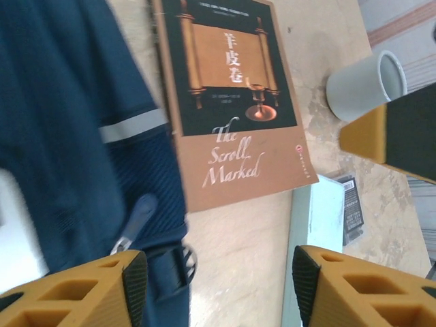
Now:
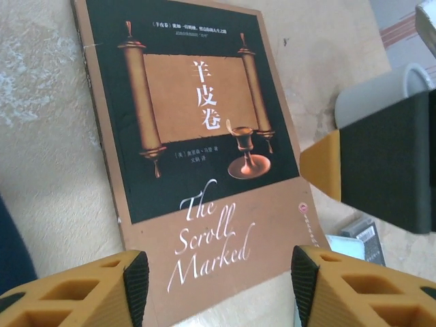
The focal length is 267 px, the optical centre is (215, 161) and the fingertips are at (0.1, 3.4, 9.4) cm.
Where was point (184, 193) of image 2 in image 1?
[216, 123]
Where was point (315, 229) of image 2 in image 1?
[308, 165]
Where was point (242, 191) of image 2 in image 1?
[256, 129]
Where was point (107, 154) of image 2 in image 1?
[168, 87]
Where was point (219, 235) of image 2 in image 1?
[238, 156]
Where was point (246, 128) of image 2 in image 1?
[259, 85]
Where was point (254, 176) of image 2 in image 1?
[264, 120]
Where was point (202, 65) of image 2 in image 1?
[231, 36]
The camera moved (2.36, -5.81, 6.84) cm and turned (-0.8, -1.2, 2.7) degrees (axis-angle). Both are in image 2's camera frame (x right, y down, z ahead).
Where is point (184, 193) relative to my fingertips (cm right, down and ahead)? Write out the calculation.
Same point in image 1: (216, 123)
Lens distortion: small
With the camera's turn undone = (216, 123) rotated by (0.8, 1.2, -2.7) degrees = (220, 119)
Parallax in y = 119 − 193 = -74 px
Pixels from centre = 119 − 161 = -42 px
Depth = (focal length × move down − pixels from centre × move ahead) / parallax = (267 × (-5.81) − (-42) × 6.84) / (-74) = (-1551.27 − (-287.28)) / (-74) = -1263.99 / (-74) = 17.1 cm
Right of the camera = (x − centre x) × depth / focal length = (184 − 215) × 17.1 / 267 = -2.0 cm
Down from the camera = (y − centre y) × depth / focal length = (193 − 161) × 17.1 / 267 = 2.0 cm
Offset = (right, down, depth) − fingertips = (-2.0, 2.0, 17.1) − (0.1, 3.4, 9.4) = (-2.1, -1.4, 7.7) cm
Between the fingers? no
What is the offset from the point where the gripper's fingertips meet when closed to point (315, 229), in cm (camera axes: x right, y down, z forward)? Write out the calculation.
Same point in image 1: (308, 165)
Lens distortion: small
With the camera's turn undone = (308, 165) rotated by (0.8, 1.2, -2.7) degrees = (314, 157)
Parallax in y = 157 − 229 = -72 px
Pixels from centre = 157 − 161 = -4 px
Depth = (focal length × move down − pixels from centre × move ahead) / parallax = (267 × (-5.81) − (-4) × 6.84) / (-72) = (-1551.27 − (-27.36)) / (-72) = -1523.91 / (-72) = 21.2 cm
Right of the camera = (x − centre x) × depth / focal length = (315 − 215) × 21.2 / 267 = 7.9 cm
Down from the camera = (y − centre y) × depth / focal length = (229 − 161) × 21.2 / 267 = 5.4 cm
Offset = (right, down, depth) − fingertips = (7.9, 5.4, 21.2) − (0.1, 3.4, 9.4) = (7.8, 2.0, 11.8) cm
Between the fingers? no
